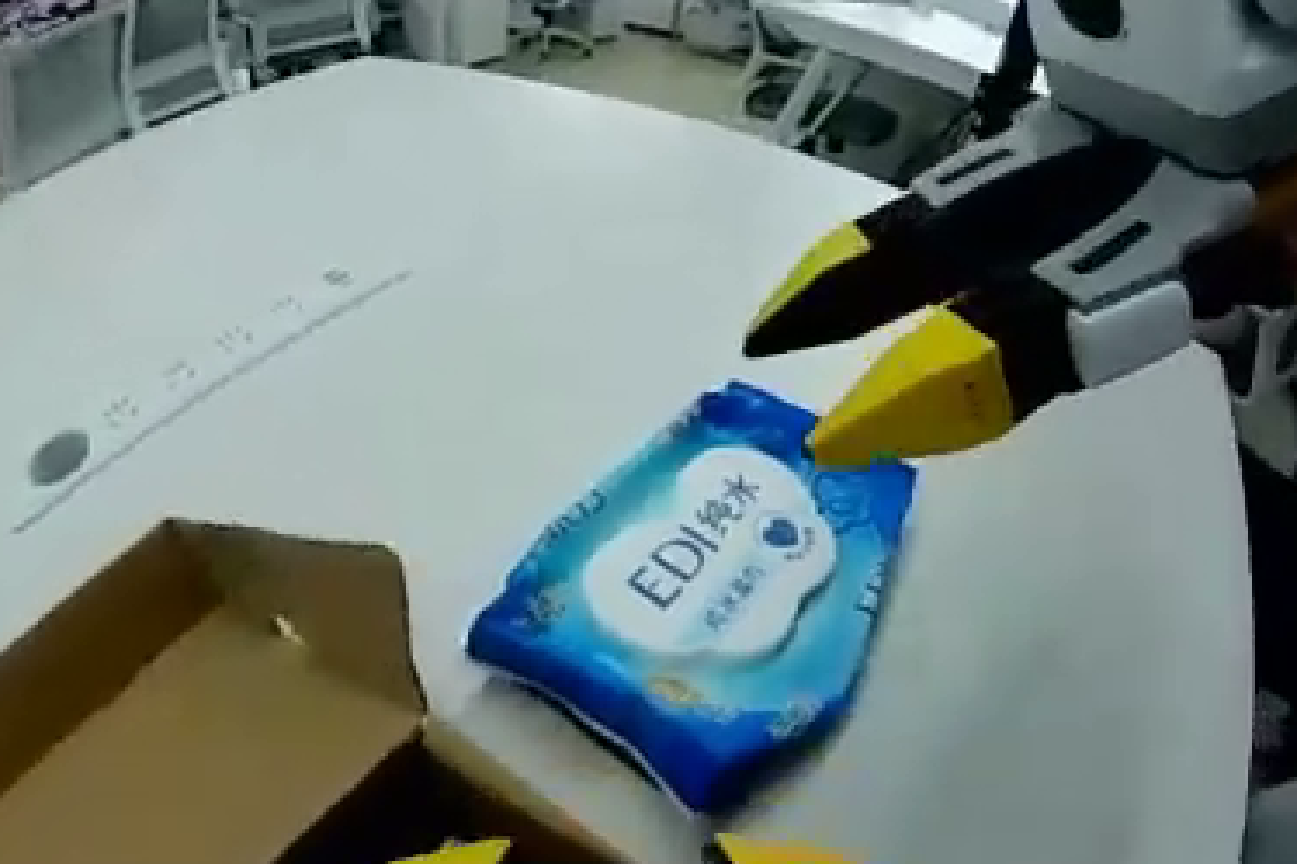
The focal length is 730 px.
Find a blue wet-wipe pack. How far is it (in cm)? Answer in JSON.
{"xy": [698, 605], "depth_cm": 25.1}
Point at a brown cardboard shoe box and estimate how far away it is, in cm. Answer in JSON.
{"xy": [88, 855], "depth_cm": 14.4}
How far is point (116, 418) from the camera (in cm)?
33.6
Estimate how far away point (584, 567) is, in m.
0.257
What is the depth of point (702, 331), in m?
0.420
